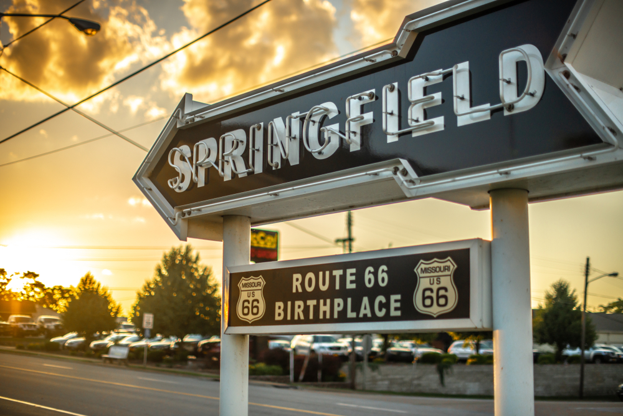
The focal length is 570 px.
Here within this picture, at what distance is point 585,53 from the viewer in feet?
12.0

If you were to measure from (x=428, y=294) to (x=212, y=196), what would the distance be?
271 cm

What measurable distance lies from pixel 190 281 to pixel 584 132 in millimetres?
39271

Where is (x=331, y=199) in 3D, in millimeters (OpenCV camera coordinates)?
(191, -76, 5348)

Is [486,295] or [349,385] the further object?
[349,385]

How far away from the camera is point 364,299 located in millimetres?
4773

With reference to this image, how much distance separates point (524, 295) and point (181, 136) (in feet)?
13.4

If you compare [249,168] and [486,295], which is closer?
[486,295]

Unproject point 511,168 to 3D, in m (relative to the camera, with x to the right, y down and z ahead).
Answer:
(1.37, -0.27, 3.90)

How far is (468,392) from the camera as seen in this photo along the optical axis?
28.9m

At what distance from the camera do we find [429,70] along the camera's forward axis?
4434 millimetres

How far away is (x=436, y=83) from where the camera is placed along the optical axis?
436 centimetres

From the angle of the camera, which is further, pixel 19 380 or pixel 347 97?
pixel 19 380

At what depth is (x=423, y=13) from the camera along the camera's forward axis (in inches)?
172

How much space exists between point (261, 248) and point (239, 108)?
4802 mm

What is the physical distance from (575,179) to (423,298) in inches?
55.0

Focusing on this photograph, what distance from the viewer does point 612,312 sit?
5225 cm

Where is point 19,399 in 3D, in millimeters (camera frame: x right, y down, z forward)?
(-7030, 4597, 13656)

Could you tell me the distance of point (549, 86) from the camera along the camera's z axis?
3723mm

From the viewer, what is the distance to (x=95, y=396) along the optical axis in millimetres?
15469

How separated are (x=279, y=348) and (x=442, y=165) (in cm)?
2890

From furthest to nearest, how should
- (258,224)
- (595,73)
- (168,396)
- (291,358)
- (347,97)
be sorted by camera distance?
1. (291,358)
2. (168,396)
3. (258,224)
4. (347,97)
5. (595,73)

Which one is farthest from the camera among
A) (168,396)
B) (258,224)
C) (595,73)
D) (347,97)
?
(168,396)
